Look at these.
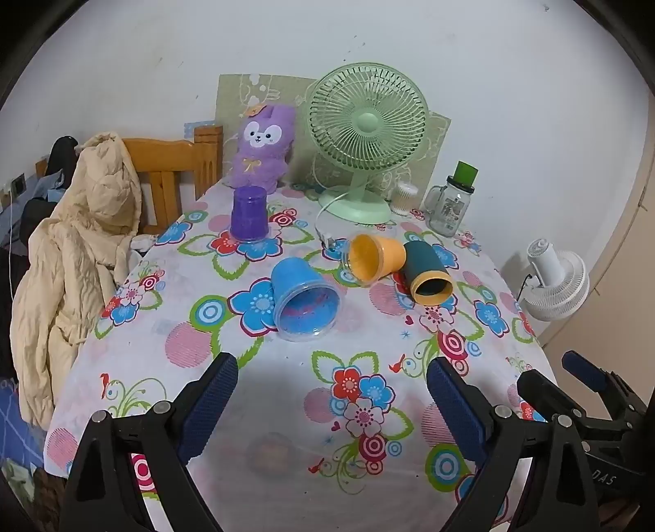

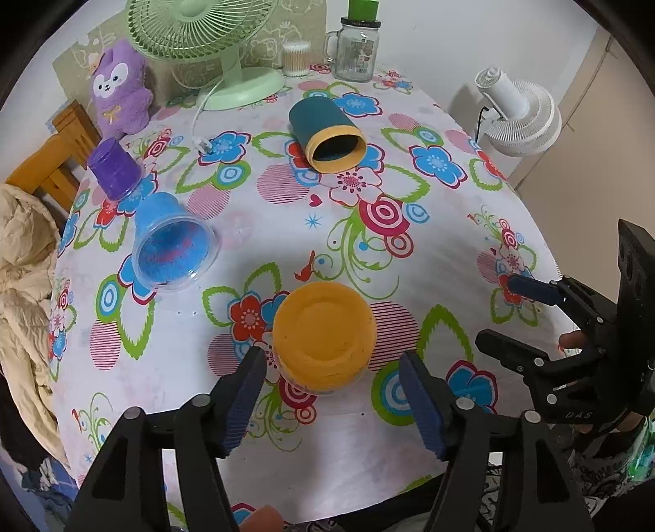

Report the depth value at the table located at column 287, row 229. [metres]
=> 0.237 m
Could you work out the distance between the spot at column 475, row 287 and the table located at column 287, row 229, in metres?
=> 0.198 m
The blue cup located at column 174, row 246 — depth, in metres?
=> 0.221 m
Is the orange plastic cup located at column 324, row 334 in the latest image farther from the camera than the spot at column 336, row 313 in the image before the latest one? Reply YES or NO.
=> NO
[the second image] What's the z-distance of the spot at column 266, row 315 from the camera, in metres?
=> 0.207 m
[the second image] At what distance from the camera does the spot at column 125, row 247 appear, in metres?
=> 0.225 m
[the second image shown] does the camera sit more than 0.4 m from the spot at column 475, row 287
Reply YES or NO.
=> NO
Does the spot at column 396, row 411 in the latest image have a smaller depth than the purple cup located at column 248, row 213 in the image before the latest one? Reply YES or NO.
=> YES
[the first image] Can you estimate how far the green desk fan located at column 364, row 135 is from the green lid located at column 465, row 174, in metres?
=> 0.277 m
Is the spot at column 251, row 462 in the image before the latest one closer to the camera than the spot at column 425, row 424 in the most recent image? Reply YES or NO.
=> NO
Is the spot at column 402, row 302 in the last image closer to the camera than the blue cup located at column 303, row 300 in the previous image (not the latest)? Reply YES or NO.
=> YES
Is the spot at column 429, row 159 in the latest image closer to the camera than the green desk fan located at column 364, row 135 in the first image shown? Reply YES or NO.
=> YES
